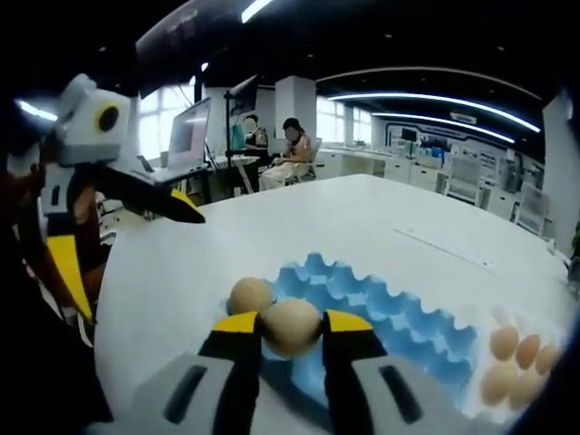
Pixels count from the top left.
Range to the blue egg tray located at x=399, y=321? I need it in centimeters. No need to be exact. Its depth is about 13 centimeters.
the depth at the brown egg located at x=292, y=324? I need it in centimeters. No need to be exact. About 10 centimeters from the camera.
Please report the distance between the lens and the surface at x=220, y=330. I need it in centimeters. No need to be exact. I'd estimate 8 centimeters.
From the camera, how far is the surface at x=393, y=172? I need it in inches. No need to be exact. Looks like 89 inches.
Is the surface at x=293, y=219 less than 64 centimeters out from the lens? yes
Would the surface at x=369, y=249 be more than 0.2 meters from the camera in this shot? yes
